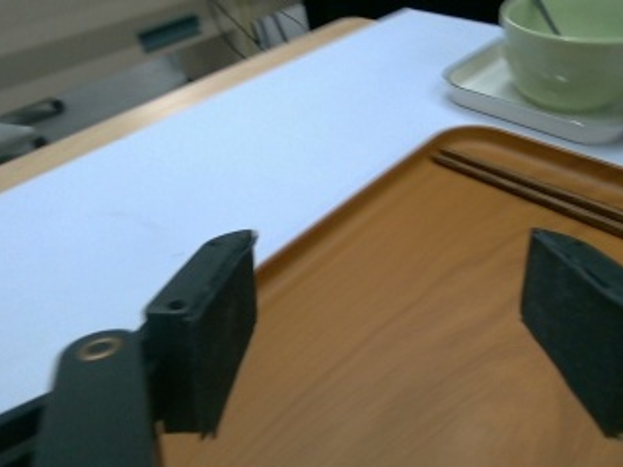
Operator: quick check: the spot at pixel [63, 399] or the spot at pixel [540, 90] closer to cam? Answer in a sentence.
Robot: Between the spot at pixel [63, 399] and the spot at pixel [540, 90], the one closer to the camera is the spot at pixel [63, 399].
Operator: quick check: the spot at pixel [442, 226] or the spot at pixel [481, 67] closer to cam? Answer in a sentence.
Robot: Between the spot at pixel [442, 226] and the spot at pixel [481, 67], the one closer to the camera is the spot at pixel [442, 226].
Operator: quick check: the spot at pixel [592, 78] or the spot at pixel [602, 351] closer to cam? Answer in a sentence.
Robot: Between the spot at pixel [592, 78] and the spot at pixel [602, 351], the one closer to the camera is the spot at pixel [602, 351].
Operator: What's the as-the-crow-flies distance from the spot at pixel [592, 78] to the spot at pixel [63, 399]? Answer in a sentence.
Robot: Taking depth into account, the spot at pixel [592, 78] and the spot at pixel [63, 399] are 33.4 cm apart.
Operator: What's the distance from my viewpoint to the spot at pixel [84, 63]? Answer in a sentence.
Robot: From the lens, the spot at pixel [84, 63] is about 124.9 cm away.
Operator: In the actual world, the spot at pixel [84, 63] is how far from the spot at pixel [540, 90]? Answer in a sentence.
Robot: A string stretched from the spot at pixel [84, 63] to the spot at pixel [540, 90] would measure 130.6 cm.
